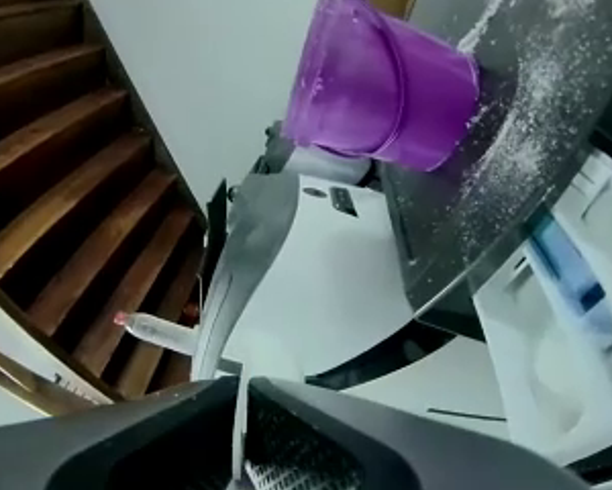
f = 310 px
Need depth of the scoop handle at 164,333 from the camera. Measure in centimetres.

About 68.3 centimetres.

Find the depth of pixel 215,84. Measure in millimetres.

Approximately 1379 millimetres.

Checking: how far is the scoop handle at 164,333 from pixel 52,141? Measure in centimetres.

Approximately 90.7 centimetres.

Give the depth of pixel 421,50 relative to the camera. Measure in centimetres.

That's 23.8 centimetres.

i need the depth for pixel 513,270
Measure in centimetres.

Looks like 24.9 centimetres.

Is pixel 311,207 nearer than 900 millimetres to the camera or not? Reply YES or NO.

YES

